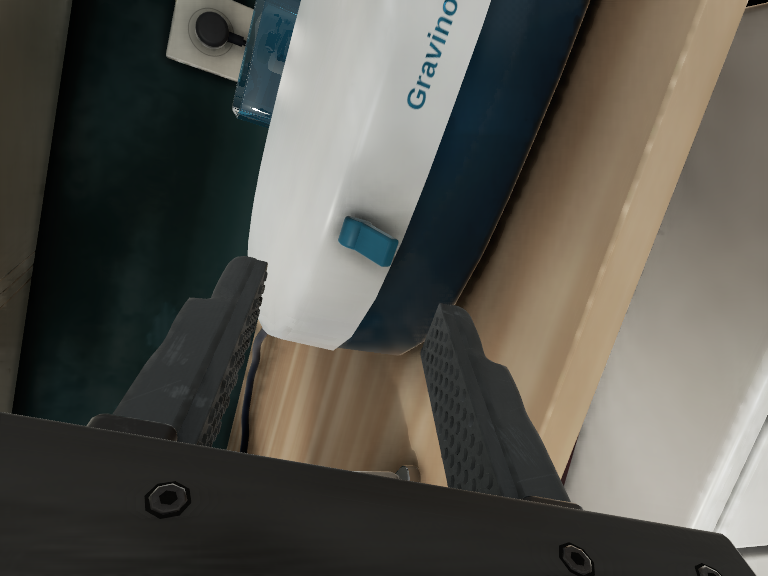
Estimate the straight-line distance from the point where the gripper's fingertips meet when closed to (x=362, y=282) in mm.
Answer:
69

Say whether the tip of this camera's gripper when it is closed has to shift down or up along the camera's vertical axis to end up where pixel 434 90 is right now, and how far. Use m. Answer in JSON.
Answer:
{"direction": "up", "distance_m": 0.083}

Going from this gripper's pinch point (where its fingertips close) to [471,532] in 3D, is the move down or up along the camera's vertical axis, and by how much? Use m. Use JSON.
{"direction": "down", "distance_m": 0.024}

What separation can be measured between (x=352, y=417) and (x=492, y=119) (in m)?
0.23

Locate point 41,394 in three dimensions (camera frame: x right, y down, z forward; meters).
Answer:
(-0.431, 0.134, 0.616)

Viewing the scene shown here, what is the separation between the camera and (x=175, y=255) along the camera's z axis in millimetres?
628

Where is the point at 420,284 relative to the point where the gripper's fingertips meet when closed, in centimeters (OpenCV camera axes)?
(2.8, -0.8, 8.0)

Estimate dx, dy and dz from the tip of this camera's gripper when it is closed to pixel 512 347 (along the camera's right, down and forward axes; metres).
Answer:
(0.067, 0.019, 0.060)

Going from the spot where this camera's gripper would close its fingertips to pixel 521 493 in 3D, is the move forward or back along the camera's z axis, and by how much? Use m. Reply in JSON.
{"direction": "back", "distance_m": 0.064}

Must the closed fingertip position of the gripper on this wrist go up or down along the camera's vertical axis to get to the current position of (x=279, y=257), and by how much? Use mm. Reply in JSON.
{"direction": "up", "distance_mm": 21}

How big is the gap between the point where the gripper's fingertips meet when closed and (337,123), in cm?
8.1

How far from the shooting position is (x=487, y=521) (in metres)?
0.06

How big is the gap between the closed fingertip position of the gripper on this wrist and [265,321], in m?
0.11

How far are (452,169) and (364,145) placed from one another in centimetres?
4.1

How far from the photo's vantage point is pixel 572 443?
19.7 centimetres

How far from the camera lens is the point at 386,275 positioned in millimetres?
223

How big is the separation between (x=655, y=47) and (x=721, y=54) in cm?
2.1

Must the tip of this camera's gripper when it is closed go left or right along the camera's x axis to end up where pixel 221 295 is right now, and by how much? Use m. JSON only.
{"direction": "left", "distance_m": 0.029}

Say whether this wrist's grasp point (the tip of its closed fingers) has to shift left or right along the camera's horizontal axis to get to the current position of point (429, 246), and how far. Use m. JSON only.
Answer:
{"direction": "right", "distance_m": 0.032}

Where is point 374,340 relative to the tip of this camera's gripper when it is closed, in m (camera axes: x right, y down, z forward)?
(0.006, 0.021, 0.104)
